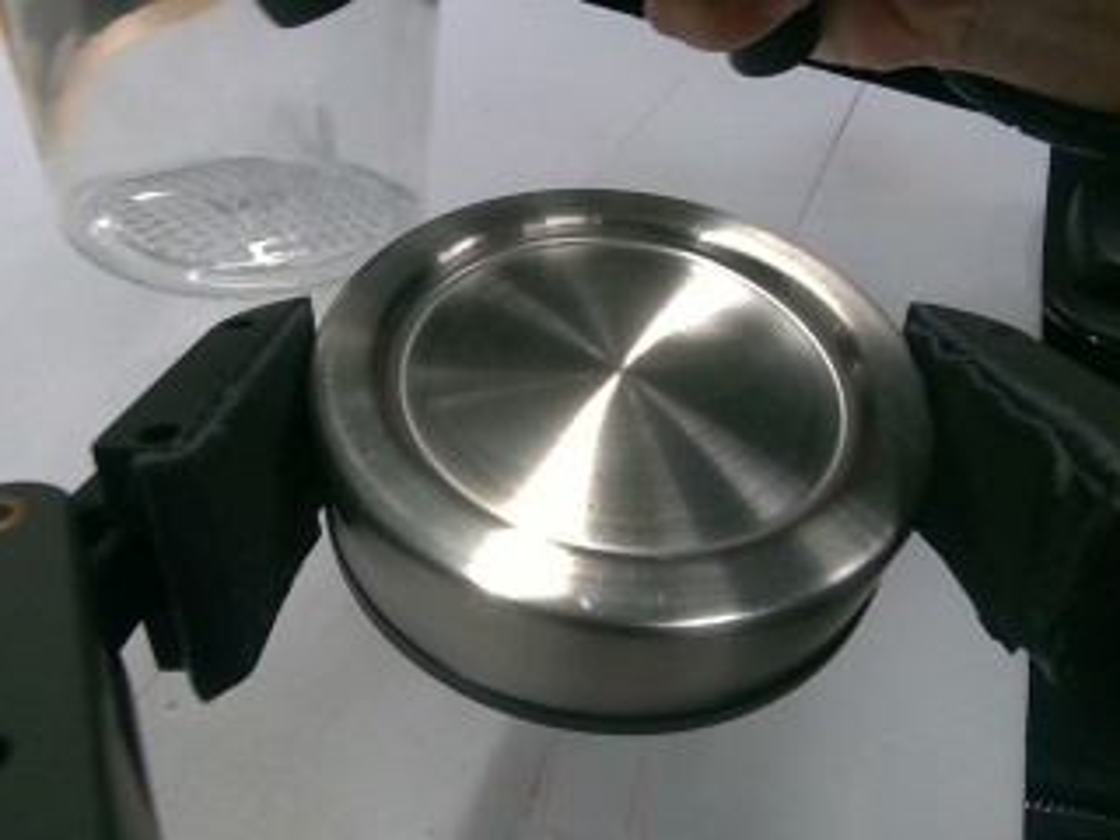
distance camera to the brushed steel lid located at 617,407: 9.4 centimetres
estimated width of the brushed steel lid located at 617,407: 7.0 centimetres
